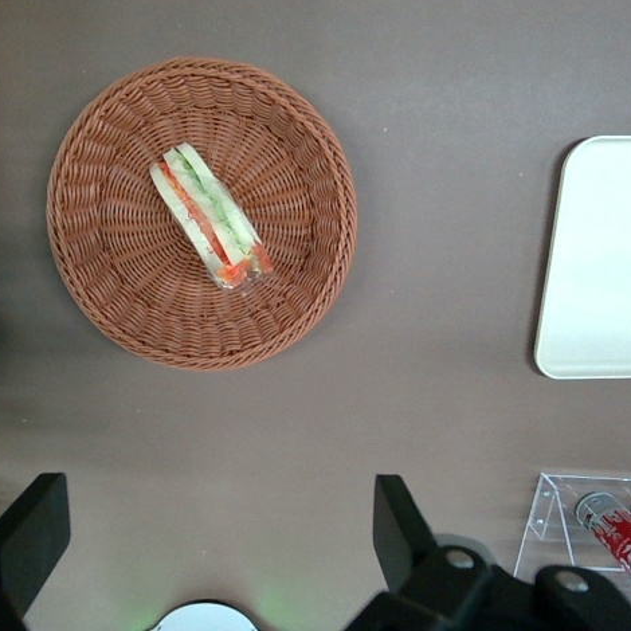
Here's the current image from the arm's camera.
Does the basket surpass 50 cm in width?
no

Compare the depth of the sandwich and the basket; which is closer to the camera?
the sandwich

